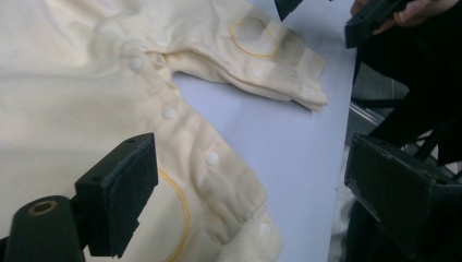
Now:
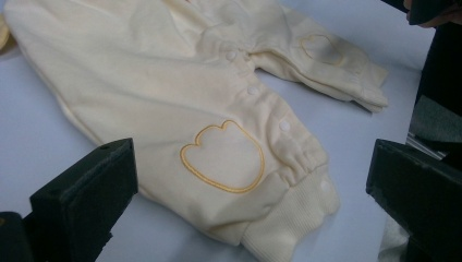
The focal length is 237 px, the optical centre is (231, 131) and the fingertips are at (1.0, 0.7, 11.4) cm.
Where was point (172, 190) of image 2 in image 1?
out of view
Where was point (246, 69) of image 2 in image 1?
[159, 82]
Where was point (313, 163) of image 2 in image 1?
[248, 208]
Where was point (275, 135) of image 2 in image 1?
[201, 174]
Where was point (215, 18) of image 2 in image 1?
[113, 2]
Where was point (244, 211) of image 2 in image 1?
out of view
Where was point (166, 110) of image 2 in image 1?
[41, 165]
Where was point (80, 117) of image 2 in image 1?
out of view
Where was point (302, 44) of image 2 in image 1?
[232, 31]
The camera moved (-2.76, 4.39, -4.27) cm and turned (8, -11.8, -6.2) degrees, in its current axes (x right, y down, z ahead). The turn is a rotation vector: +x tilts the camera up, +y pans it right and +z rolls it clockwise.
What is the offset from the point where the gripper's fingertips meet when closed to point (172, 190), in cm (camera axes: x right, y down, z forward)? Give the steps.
Same point in image 1: out of view, so can't triangulate
Depth by eye ≈ 14.5 cm
Right of the camera = (x - centre x) * depth / focal length = (172 - 231) * 14.5 / 237 = -3.6 cm
Down from the camera = (y - centre y) * depth / focal length = (190 - 131) * 14.5 / 237 = 3.6 cm
Offset = (right, down, depth) - fingertips = (-3.6, 3.6, 14.5) - (1.0, 0.7, 11.4) = (-4.6, 2.9, 3.1) cm
Between the fingers? no
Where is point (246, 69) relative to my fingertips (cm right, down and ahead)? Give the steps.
Same point in image 1: (159, 82)
Lens distortion: small
Without the rotation = (159, 82) rotated by (-8, 11.8, 6.2) degrees = (214, 113)
Shift in y = 113 - 69 = 44 px
Pixels from centre = 113 - 131 = -18 px
Depth = (focal length * move down - pixels from centre * move ahead) / shift = (237 * 4.39 - (-18) * (-4.27)) / 44 = (1040.43 - 76.86) / 44 = 963.57 / 44 = 21.9 cm
Right of the camera = (x - centre x) * depth / focal length = (246 - 231) * 21.9 / 237 = 1.4 cm
Down from the camera = (y - centre y) * depth / focal length = (69 - 131) * 21.9 / 237 = -5.7 cm
Offset = (right, down, depth) - fingertips = (1.4, -5.7, 21.9) - (1.0, 0.7, 11.4) = (0.4, -6.4, 10.5) cm
Between the fingers? no
